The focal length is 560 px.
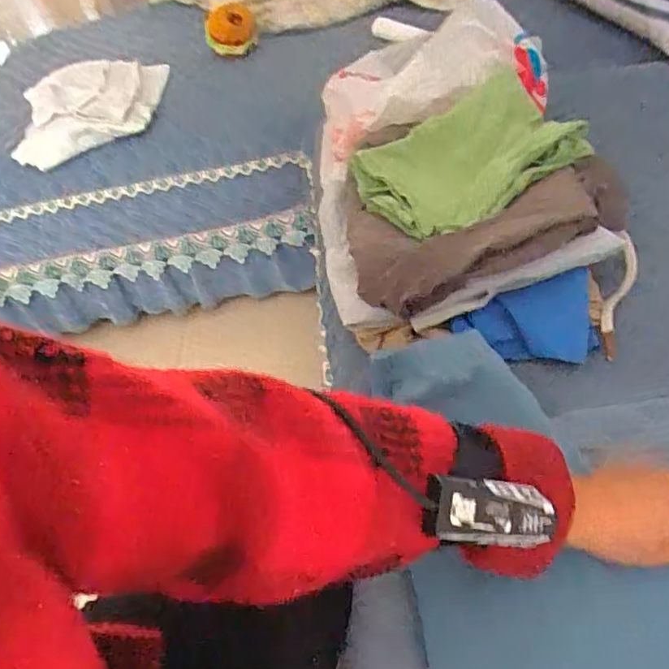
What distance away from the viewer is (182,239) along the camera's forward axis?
3.761ft

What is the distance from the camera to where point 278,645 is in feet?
1.704

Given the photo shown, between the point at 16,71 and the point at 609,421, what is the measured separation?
158.8 cm

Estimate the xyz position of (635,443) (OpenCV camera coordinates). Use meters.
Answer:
(0.255, 0.092, 0.456)

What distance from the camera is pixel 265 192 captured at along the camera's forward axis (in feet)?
3.578

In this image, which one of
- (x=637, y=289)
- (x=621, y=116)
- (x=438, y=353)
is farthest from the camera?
(x=621, y=116)

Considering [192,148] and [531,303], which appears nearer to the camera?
[531,303]

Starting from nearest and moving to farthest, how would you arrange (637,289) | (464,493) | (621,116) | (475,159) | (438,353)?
(464,493), (438,353), (637,289), (475,159), (621,116)

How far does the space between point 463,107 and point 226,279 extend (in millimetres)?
713

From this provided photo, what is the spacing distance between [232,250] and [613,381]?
0.842m

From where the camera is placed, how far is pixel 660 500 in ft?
1.153

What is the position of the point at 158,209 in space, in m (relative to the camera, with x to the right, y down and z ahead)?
(-0.321, -0.228, 1.091)

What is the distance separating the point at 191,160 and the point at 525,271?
0.711 metres

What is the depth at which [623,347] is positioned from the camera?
533mm

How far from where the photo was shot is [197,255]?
3.868 feet

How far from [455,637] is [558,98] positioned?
841mm

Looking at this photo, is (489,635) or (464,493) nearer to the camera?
(464,493)

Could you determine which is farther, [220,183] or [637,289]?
[220,183]

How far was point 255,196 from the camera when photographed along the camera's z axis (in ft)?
3.608

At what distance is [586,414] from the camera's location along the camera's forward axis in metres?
0.488

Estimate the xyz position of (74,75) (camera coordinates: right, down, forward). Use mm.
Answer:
(-485, -481, 1141)

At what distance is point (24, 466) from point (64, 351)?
52 mm

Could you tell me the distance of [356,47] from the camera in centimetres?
120.4
